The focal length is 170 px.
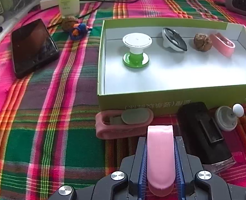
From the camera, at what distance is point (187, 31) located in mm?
244

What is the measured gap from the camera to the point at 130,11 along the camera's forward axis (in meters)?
0.323

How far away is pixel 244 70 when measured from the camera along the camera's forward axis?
0.657 feet

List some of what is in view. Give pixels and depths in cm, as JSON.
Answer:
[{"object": "black-and-white disc", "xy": [174, 39], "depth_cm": 21.6}, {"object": "green-and-white spool", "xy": [136, 49], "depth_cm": 19.1}, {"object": "walnut", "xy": [201, 42], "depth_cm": 21.5}, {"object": "pink holder", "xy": [123, 125], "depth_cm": 13.7}, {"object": "phone", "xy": [32, 46], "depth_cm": 24.4}, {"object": "green-walled tray", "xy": [188, 95], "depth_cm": 14.1}]

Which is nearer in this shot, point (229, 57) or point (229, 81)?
point (229, 81)

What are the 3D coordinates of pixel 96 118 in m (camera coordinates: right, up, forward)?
(-0.022, -0.016, 0.145)

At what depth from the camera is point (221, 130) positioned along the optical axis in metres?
0.146

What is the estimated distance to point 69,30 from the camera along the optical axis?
271 millimetres

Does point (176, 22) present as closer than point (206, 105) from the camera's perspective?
No

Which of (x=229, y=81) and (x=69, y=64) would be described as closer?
(x=229, y=81)

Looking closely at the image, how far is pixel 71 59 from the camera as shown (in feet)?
0.761

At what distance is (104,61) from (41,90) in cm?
8.7

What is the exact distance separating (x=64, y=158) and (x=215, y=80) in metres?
0.189

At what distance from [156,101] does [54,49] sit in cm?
17.7

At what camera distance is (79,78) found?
202mm

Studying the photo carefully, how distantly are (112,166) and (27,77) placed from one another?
0.553 ft

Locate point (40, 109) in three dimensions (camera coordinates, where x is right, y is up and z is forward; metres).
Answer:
(-0.094, -0.011, 0.178)

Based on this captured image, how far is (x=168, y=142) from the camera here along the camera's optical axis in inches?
4.24
